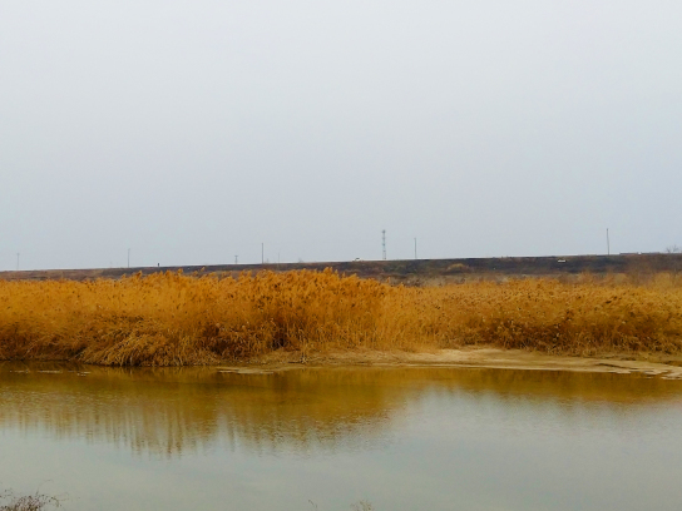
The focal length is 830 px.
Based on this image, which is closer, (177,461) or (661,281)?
(177,461)

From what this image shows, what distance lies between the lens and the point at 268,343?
17.9 m

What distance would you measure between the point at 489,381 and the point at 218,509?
843cm

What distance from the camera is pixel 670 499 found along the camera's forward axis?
298 inches

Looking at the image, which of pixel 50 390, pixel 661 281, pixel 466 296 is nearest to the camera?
pixel 50 390

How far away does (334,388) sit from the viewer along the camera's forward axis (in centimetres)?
1393

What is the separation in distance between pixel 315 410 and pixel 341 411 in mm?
385

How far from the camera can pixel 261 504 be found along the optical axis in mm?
7345

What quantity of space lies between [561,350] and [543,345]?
0.44 m

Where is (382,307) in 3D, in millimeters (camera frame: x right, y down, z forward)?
(922, 1193, 19189)

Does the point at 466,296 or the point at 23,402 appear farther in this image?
the point at 466,296

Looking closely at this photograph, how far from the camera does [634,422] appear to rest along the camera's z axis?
10849 millimetres

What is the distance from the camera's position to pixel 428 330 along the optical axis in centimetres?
1990

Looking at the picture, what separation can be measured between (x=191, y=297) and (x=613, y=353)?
29.4 feet

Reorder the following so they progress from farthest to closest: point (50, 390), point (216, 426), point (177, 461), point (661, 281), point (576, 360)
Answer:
point (661, 281)
point (576, 360)
point (50, 390)
point (216, 426)
point (177, 461)

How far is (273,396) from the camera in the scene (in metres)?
13.1

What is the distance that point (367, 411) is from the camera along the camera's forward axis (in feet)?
38.6

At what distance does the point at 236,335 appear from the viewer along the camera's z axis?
17694mm

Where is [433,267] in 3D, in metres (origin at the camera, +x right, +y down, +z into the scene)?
(5.29, 0.72, 49.52)

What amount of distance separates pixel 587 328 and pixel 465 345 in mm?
2683

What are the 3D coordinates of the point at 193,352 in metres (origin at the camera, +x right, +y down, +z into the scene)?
(-3.14, 2.07, 17.52)

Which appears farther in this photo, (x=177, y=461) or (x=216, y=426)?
(x=216, y=426)

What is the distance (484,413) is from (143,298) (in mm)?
9341
